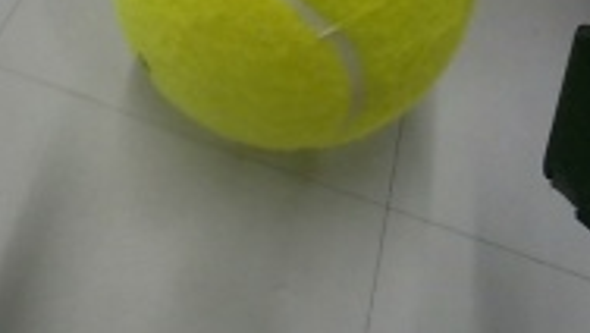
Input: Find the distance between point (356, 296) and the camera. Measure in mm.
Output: 140 mm
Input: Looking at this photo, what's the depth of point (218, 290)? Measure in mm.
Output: 132 mm
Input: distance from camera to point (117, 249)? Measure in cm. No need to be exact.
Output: 13 cm
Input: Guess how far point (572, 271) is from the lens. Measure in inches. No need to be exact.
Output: 6 in
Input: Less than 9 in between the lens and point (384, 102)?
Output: Yes
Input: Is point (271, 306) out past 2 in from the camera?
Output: Yes
